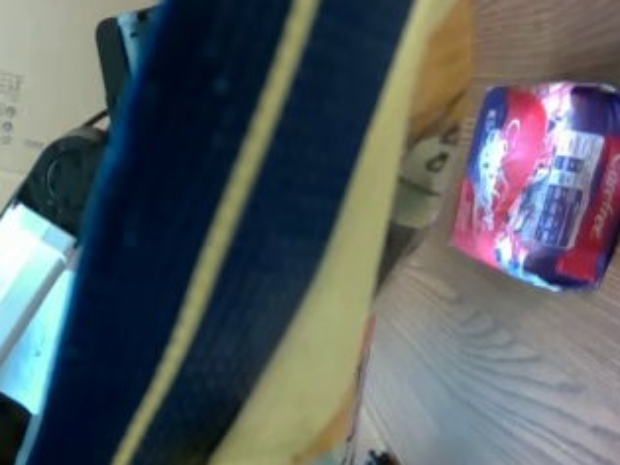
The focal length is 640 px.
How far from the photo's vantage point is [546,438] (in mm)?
479

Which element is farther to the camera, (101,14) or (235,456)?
(101,14)

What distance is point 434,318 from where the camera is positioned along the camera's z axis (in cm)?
66.2

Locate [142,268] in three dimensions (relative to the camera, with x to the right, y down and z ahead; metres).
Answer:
(-0.016, 0.003, 0.059)

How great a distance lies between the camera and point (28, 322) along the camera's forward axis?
1.404 feet

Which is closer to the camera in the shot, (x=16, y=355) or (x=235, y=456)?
(x=235, y=456)

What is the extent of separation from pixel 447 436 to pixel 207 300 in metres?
0.578

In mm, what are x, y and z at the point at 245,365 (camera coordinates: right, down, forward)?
(-7, 14, 69)

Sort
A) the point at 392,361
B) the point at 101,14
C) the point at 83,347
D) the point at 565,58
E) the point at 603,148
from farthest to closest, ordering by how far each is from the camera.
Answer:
1. the point at 101,14
2. the point at 392,361
3. the point at 565,58
4. the point at 603,148
5. the point at 83,347

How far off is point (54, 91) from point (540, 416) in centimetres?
80.4

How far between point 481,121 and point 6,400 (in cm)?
42.4

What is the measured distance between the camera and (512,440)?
1.683ft

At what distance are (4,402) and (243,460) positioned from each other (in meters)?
0.455

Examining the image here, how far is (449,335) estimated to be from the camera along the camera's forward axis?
24.68 inches

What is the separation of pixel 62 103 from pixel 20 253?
61.4cm

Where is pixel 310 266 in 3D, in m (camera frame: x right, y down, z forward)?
(0.000, 0.004, 0.070)

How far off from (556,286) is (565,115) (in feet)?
0.362

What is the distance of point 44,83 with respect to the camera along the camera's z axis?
0.945 meters

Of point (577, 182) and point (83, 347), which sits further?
point (577, 182)

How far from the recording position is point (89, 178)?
1.319ft

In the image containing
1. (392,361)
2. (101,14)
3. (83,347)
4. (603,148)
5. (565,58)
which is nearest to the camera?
(83,347)

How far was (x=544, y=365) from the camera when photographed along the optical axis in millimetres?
495

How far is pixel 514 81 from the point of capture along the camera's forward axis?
59.6cm
